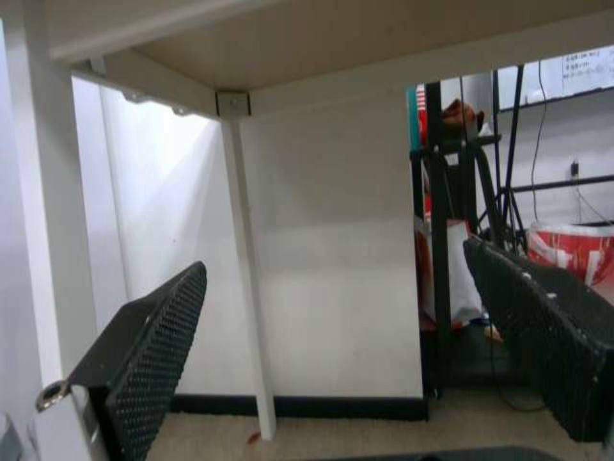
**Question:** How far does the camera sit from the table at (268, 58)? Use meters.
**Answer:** About 0.563 meters.

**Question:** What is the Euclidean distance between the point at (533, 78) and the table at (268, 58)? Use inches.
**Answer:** About 95.8 inches.

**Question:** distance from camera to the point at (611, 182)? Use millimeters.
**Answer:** About 2360 millimeters.

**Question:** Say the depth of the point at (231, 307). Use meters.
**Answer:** About 0.946 meters.

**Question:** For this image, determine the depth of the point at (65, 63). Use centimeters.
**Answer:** About 34.3 centimeters.

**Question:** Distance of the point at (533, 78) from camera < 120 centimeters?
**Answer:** No.

